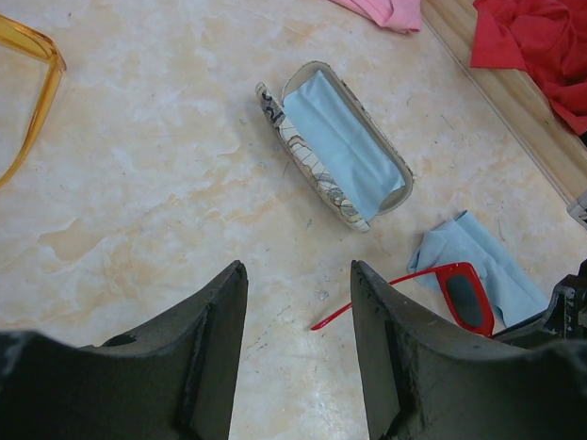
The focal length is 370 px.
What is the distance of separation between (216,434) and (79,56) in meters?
0.340

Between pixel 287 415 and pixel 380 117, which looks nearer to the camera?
pixel 287 415

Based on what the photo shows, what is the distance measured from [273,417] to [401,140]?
304mm

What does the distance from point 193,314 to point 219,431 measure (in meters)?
0.036

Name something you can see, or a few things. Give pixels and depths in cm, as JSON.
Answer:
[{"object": "open grey-patterned case", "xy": [315, 170], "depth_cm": 29.8}]

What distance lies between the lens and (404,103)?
42.9 centimetres

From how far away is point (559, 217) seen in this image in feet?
1.489

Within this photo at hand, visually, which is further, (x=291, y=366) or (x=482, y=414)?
(x=291, y=366)

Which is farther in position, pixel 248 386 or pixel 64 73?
pixel 64 73

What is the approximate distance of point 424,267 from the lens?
344 millimetres

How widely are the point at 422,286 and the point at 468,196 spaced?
13.2 cm

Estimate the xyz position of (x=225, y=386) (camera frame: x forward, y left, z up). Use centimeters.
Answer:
(10.9, 2.0, -5.0)

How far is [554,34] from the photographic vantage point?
446mm

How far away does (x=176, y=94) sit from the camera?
33.7 centimetres

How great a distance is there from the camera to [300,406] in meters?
0.283

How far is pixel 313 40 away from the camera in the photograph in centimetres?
41.4

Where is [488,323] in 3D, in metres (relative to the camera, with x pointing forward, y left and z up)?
(0.313, -0.168, -0.089)

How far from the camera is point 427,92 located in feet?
1.471
